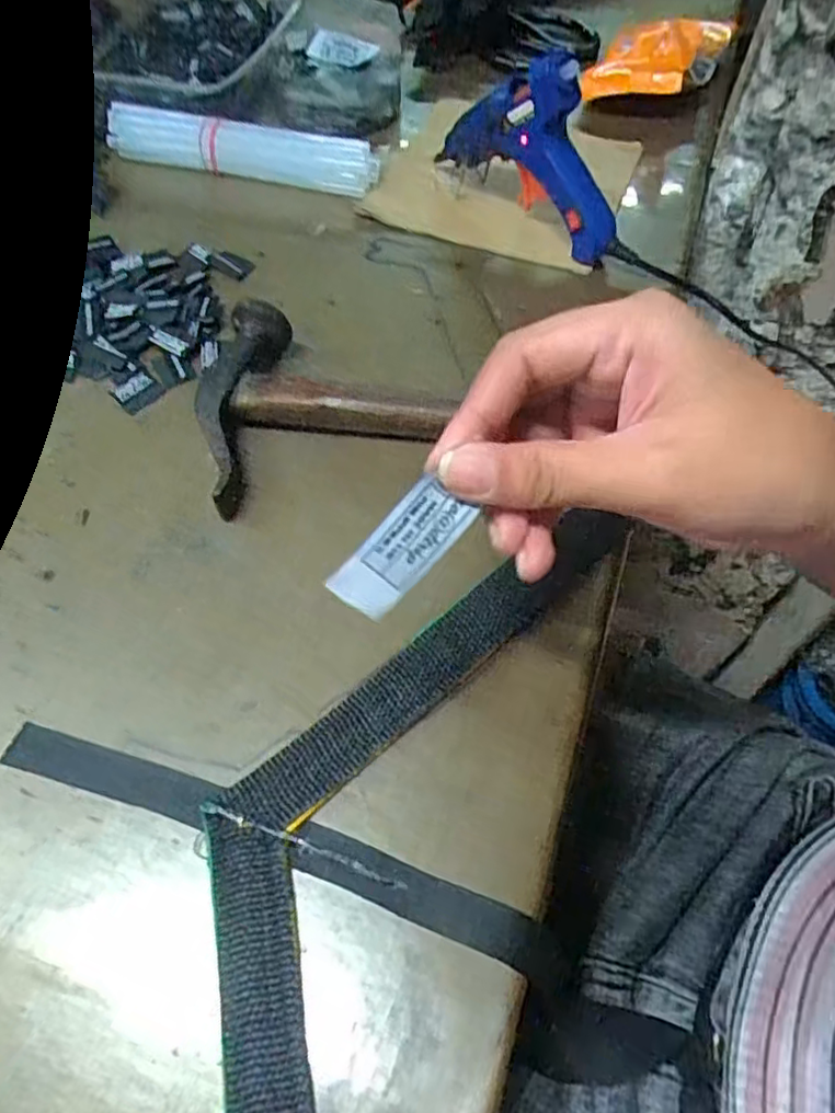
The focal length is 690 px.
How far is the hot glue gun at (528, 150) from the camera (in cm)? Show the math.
Edge pixels: (454, 124), (615, 240)
True span ≈ 11.8 cm
Span in pixels = √((615 − 454)² + (240 − 124)²) = 198 px
Distance from the camera = focal length × true span ÷ span in pixels = 690 × 11.8 ÷ 198 = 41.1 cm
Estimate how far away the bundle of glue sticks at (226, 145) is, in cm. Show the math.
Edge pixels: (107, 129), (377, 173)
True span ≈ 18.7 cm
Span in pixels = √((377 − 107)² + (173 − 129)²) = 274 px
Distance from the camera = focal length × true span ÷ span in pixels = 690 × 18.7 ÷ 274 = 47.1 cm
